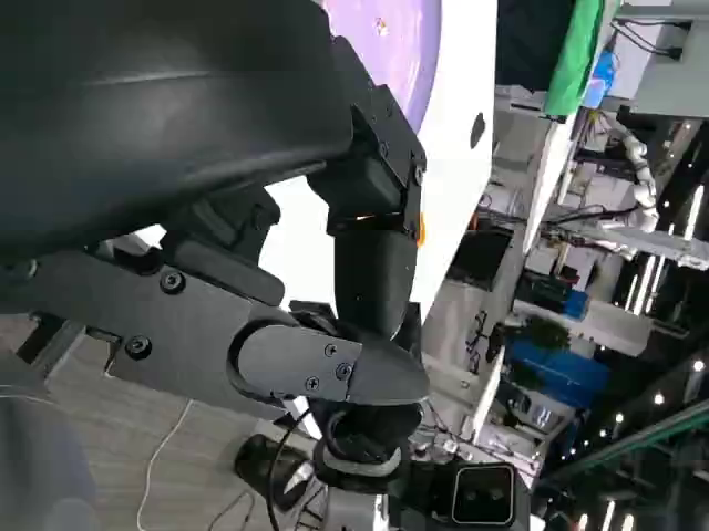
Find the green cloth. Give the pixel, then the depth in m. Write "absent" for anything that's not in the picture.
Answer:
x=578, y=55, 0.84 m
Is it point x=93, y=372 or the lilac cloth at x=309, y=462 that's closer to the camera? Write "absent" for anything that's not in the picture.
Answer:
absent
